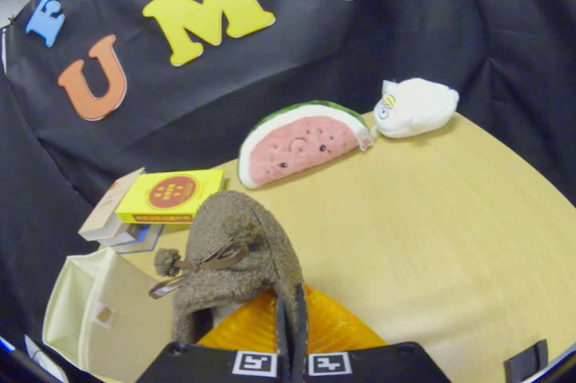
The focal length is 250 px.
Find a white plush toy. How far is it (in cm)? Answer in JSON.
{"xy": [415, 107], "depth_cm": 47.4}
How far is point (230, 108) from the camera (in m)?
0.77
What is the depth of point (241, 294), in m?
0.11
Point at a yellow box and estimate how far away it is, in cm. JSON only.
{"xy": [170, 195], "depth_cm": 54.3}
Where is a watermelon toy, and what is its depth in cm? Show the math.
Pixel: (302, 144)
Opposite edges: (239, 162), (357, 117)
Apparent size = √((357 - 239)² + (162 - 117)²) = 126 px
True size ≈ 28.3 cm
Distance from the camera = focal length · true size / apparent size = 250 · 28.3 / 126 = 56.2 cm
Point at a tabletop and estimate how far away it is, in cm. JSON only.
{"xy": [466, 249], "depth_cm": 28.2}
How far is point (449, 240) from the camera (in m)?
0.31
